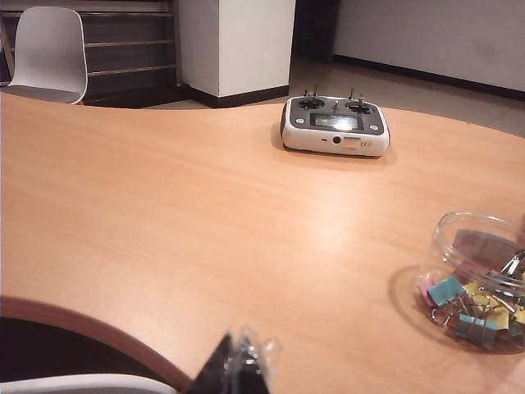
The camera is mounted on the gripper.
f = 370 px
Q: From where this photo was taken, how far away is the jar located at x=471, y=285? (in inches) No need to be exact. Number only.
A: 11
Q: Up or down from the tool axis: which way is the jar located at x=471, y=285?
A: down
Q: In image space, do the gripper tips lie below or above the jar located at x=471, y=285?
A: below
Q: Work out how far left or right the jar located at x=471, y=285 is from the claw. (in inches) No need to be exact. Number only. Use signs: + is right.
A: 6
